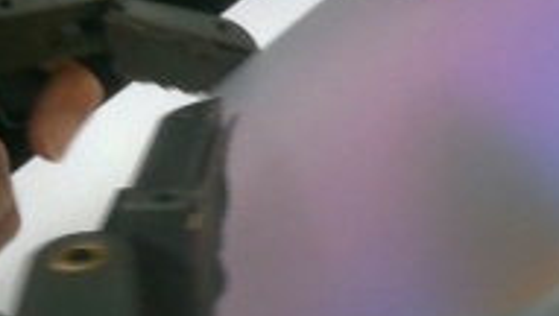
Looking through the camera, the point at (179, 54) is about 159 mm away.
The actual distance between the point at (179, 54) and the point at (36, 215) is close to 331 mm.
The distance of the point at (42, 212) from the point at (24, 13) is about 321 mm.
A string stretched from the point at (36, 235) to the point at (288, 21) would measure 237 mm.
